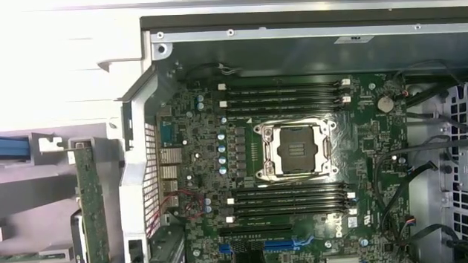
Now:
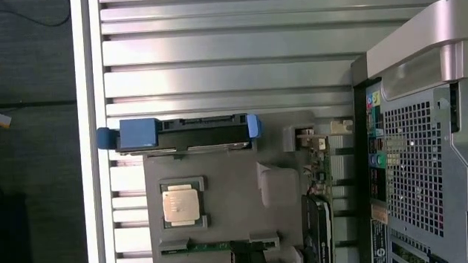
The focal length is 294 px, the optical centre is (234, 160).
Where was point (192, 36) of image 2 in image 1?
out of view
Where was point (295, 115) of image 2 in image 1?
[94, 127]
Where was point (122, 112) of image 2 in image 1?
out of view
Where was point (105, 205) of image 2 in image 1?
out of view
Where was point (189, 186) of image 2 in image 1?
out of view
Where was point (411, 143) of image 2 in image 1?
hidden
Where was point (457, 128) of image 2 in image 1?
[130, 146]
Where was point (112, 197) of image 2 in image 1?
out of view
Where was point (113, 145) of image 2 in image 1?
out of view
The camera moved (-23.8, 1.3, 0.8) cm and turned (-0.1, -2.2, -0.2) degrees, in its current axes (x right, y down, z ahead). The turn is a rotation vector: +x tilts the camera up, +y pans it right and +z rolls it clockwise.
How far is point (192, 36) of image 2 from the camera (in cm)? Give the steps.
In image 1: out of view, so can't triangulate
Depth by eye ≈ 36.9 cm
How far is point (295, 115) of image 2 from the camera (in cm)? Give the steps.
In image 1: (94, 127)
Lens distortion: small
Without the rotation = (94, 127) rotated by (0.1, 2.2, 0.2) degrees = (108, 127)
Disparity in x = 108 − 295 = -187 px
Pixels from centre = 108 − 234 = -126 px
Depth = (focal length × move right − pixels from centre × move ahead) / disparity = (294 × (-23.8) − (-126) × 0.8) / (-187) = (-6997.2 − (-100.8)) / (-187) = -6896.4 / (-187) = 36.9 cm
